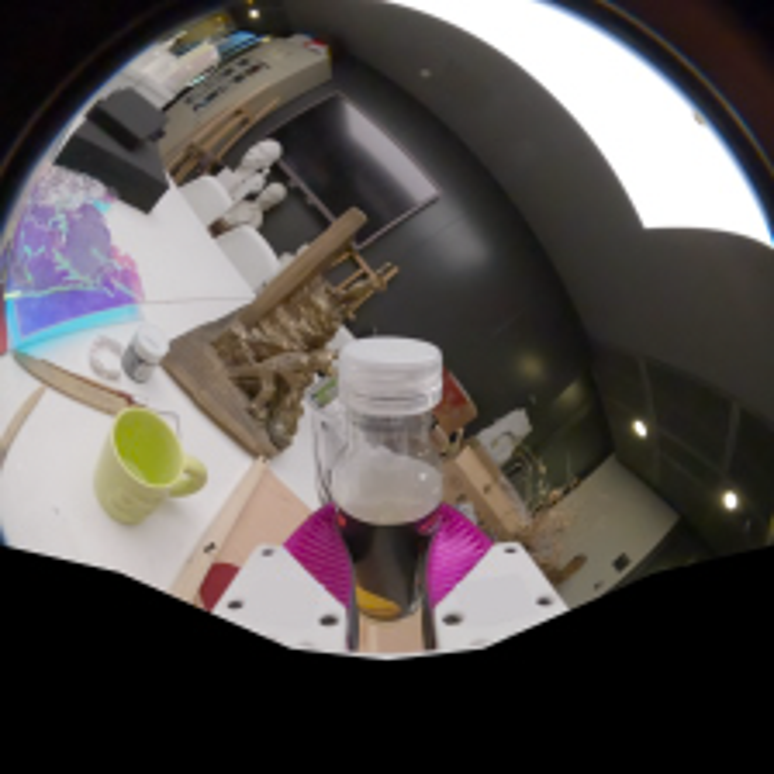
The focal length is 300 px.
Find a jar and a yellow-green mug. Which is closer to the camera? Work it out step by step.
Jar: pixel (388, 478), depth ≈ 9.9 cm
Yellow-green mug: pixel (139, 464), depth ≈ 22.1 cm
Depths: 9.9 < 22.1
Closer to the camera: jar
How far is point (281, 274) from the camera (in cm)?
48.3
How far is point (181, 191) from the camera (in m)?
1.176
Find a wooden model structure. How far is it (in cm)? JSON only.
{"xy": [250, 367], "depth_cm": 48.4}
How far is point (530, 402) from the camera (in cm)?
282.2
